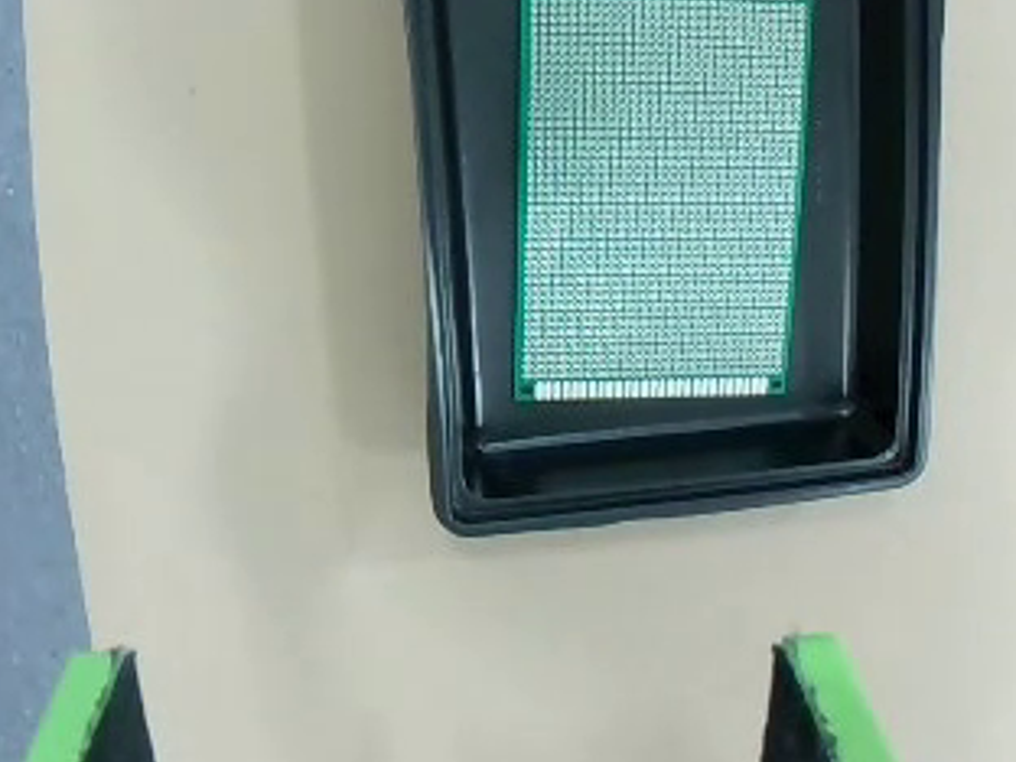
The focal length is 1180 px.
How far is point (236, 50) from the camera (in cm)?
29.9
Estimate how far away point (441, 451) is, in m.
0.301
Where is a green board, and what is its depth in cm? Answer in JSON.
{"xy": [662, 79], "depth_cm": 30.6}
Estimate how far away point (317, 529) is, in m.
0.341
